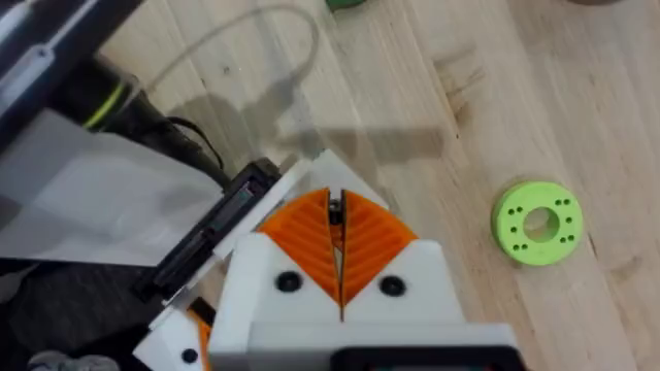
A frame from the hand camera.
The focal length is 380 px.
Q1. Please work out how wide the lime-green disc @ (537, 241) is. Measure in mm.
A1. Approx. 90 mm

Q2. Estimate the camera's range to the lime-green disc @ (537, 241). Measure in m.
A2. Approx. 0.391 m

